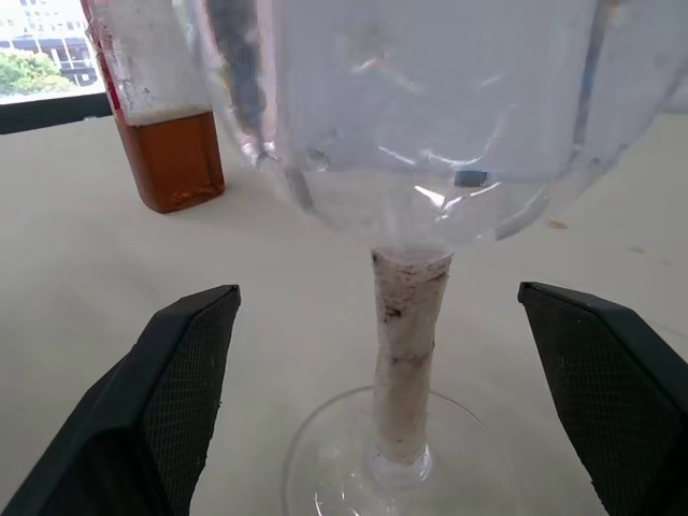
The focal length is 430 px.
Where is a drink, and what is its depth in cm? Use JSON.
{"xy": [173, 161], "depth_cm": 28.2}
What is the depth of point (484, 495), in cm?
11.1
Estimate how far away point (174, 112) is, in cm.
27.4
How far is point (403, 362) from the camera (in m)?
0.094
